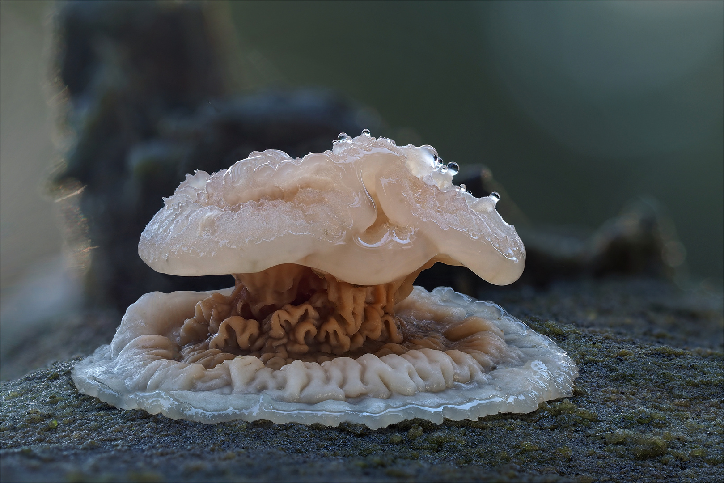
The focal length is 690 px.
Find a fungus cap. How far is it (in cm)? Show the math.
Pixel: (332, 218)
Endpoints: (153, 218), (514, 230)
Size in the image = √((514 − 153)² + (230 − 218)²) = 361 px
True size ≈ 2.9 cm
Depth = focal length × true size / size in the image = 690 × 2.9 / 361 = 5.5 cm
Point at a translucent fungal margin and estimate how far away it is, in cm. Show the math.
Pixel: (373, 413)
Endpoints: (72, 377), (575, 374)
Size in the image = √((575 − 72)² + (377 − 374)²) = 503 px
True size ≈ 4.0 cm
Depth = focal length × true size / size in the image = 690 × 4.0 / 503 = 5.5 cm
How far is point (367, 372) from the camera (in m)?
0.055
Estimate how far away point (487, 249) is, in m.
0.055
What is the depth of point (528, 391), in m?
0.055
